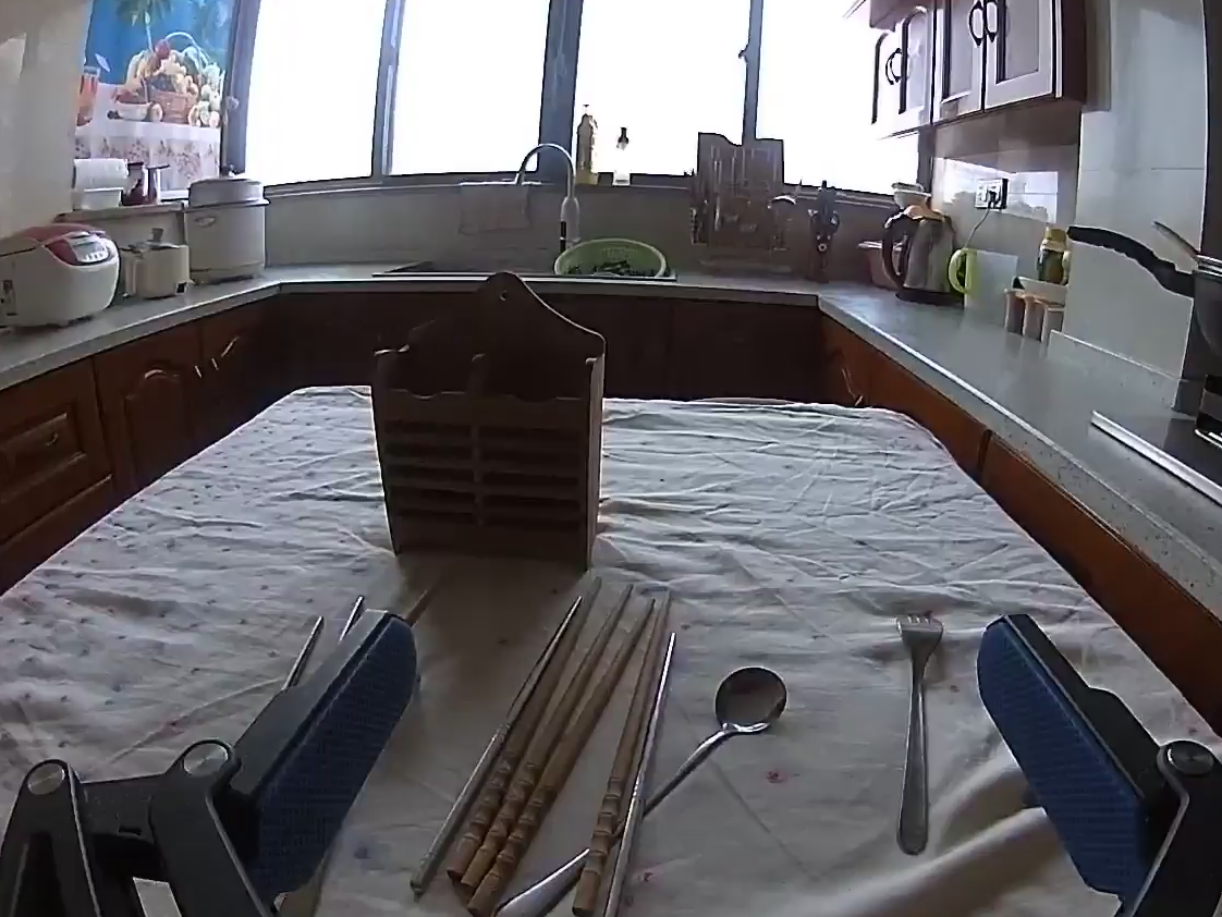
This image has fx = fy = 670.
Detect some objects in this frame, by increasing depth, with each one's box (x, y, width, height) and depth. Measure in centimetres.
wooden chopstick: [573, 594, 97, 323], 22.9 cm
wooden chopstick: [411, 578, 189, 314], 24.9 cm
wooden chopstick: [457, 585, 176, 311], 30.2 cm
metal fork: [897, 615, 46, 240], 35.4 cm
wooden utensil holder: [371, 273, 235, 297], 40.0 cm
white rice cooker: [185, 176, 82, 107], 147.6 cm
electric kettle: [882, 204, 78, 102], 160.9 cm
green basket: [554, 239, 115, 40], 186.5 cm

